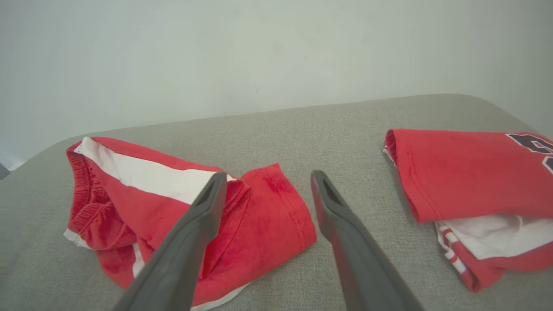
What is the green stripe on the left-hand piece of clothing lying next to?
The stripe isn't green; it is white, and it runs alongside red fabric.

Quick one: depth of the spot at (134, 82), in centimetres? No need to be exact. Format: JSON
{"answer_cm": 61}

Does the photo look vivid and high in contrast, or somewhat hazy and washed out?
It looks somewhat hazy and washed out.

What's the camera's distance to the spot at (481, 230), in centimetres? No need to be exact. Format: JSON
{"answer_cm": 17}

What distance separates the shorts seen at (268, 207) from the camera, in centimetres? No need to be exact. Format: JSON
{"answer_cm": 21}

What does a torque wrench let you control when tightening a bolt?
It lets you control how much torque, or turning force, is applied to the bolt.

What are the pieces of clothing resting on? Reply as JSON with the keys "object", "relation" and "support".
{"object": "pieces of clothing", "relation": "on", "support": "grey surface"}

